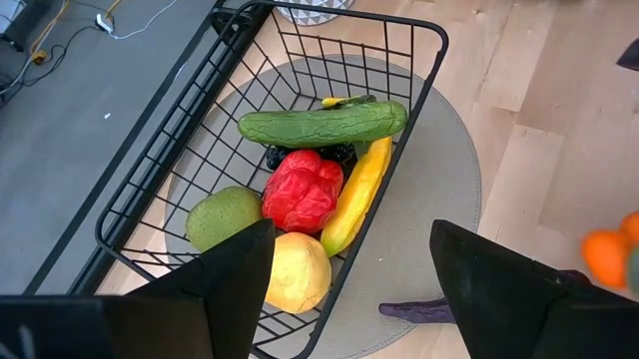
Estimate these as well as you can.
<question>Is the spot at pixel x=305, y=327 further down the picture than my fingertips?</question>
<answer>Yes</answer>
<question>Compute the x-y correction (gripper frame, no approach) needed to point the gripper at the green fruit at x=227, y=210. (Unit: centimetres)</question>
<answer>Left 10 centimetres, then down 8 centimetres</answer>
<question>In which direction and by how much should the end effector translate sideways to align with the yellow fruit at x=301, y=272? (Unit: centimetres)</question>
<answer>Left 3 centimetres</answer>
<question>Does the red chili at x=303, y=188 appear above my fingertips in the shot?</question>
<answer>Yes</answer>
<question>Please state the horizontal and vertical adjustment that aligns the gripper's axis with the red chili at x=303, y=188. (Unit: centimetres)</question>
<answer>Left 3 centimetres, then down 5 centimetres</answer>
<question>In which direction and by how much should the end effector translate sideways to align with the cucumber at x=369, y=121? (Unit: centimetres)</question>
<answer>Right 3 centimetres</answer>
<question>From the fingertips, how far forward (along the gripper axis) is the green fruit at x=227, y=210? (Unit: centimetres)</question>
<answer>Approx. 19 centimetres</answer>
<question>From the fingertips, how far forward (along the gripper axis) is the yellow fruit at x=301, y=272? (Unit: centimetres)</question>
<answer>Approx. 13 centimetres</answer>
